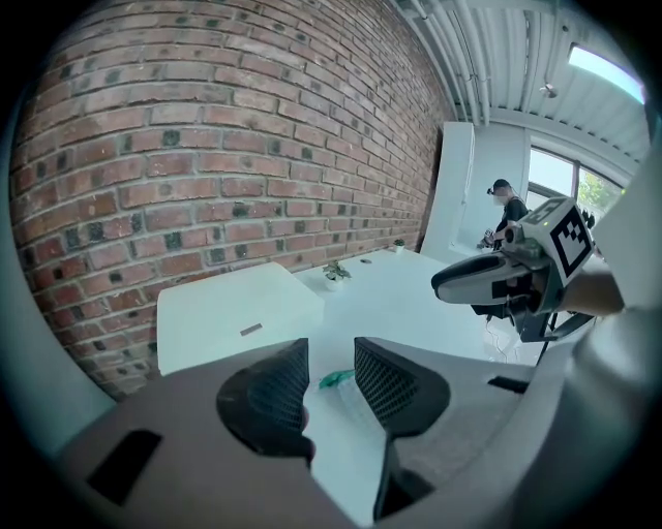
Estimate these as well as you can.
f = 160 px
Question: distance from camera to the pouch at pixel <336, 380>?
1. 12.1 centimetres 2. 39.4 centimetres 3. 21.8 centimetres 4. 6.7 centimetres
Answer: 3

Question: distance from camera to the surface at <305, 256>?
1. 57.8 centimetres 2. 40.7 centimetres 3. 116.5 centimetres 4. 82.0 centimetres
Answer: 1

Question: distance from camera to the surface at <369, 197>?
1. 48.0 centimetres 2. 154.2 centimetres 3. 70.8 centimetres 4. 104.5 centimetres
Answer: 3

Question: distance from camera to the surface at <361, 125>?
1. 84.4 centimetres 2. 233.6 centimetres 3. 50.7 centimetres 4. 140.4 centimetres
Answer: 3

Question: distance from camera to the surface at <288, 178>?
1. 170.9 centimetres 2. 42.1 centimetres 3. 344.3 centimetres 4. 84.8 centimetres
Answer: 2

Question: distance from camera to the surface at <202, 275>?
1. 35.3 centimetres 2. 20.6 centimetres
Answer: 1

